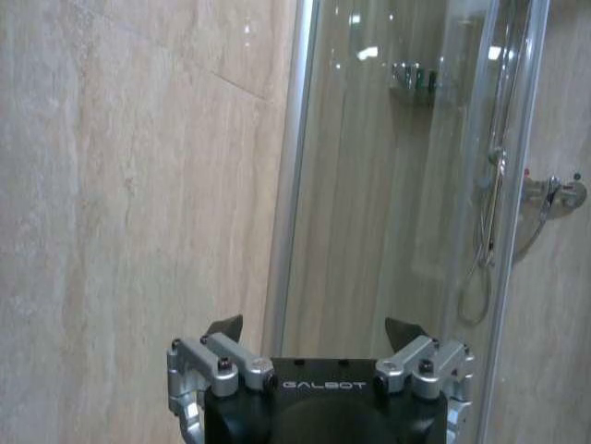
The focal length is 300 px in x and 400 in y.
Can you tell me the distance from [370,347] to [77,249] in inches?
20.85

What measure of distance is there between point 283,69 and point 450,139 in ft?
1.205

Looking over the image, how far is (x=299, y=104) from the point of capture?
2.257 feet

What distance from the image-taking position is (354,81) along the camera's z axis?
2.144 ft

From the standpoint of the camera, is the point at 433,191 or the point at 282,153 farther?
the point at 282,153

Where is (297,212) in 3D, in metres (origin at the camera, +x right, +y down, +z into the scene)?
(-0.006, -0.026, 0.704)

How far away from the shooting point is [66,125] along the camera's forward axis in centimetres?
36.9

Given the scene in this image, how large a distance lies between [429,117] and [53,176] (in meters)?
0.607

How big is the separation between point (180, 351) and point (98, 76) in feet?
1.219

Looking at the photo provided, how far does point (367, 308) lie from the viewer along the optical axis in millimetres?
633

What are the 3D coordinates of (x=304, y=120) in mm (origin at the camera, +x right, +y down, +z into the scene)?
(9, -185, 694)

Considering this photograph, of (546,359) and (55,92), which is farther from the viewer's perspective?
(546,359)

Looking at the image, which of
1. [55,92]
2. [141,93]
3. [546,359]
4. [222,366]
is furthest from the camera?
[546,359]

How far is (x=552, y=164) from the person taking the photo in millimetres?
1091

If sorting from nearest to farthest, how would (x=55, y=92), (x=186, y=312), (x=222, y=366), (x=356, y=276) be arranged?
(x=222, y=366) < (x=55, y=92) < (x=186, y=312) < (x=356, y=276)

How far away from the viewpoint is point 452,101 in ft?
1.815

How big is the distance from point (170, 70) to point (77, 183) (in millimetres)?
184

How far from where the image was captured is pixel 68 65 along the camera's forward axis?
0.364m

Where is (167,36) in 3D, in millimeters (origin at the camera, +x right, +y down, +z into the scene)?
(-203, -219, 455)

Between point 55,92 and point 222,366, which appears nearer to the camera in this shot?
point 222,366

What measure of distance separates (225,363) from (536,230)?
1.332 m

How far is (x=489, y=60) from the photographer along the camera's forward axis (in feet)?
1.692

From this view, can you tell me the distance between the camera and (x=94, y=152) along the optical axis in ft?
1.302
